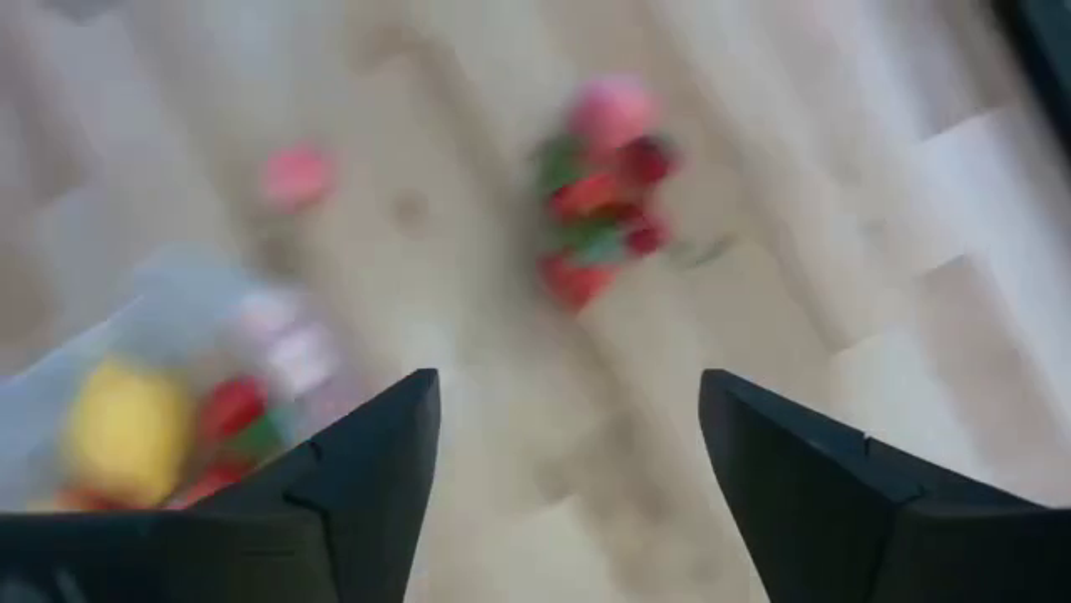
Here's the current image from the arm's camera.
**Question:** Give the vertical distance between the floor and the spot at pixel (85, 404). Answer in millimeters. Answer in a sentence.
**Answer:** The spot at pixel (85, 404) is 37 millimetres above the floor.

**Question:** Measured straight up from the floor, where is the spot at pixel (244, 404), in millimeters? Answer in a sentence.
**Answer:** The spot at pixel (244, 404) is 33 millimetres above the floor.

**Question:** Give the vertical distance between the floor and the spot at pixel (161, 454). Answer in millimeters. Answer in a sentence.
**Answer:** Measured up from the floor, the spot at pixel (161, 454) is at 38 millimetres.

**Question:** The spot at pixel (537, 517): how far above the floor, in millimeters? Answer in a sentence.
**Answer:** Measured up from the floor, the spot at pixel (537, 517) is at 0 millimetres.

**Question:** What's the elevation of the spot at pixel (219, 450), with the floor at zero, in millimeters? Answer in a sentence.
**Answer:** The spot at pixel (219, 450) is 28 millimetres above the floor.

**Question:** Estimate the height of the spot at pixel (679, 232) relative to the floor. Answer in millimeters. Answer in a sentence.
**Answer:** Measured up from the floor, the spot at pixel (679, 232) is at 0 millimetres.

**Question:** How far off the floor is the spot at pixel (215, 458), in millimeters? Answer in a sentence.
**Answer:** Measured up from the floor, the spot at pixel (215, 458) is at 28 millimetres.

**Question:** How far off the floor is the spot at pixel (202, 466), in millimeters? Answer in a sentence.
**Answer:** The spot at pixel (202, 466) is 27 millimetres above the floor.

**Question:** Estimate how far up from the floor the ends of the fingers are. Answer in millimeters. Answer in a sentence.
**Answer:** To bring its tips level with the floor, the hand must descend 144 millimetres.

